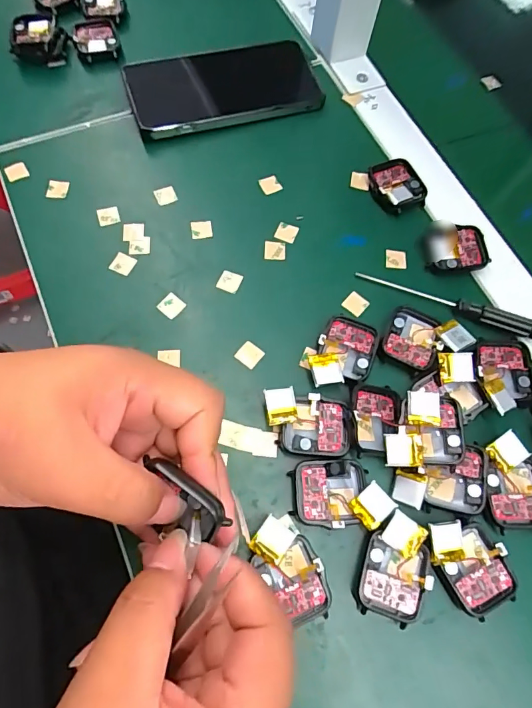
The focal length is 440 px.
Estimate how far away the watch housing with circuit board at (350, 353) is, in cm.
30.2
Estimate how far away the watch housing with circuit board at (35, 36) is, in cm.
38.9
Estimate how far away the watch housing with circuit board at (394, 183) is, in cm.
35.5
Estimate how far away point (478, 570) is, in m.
0.246
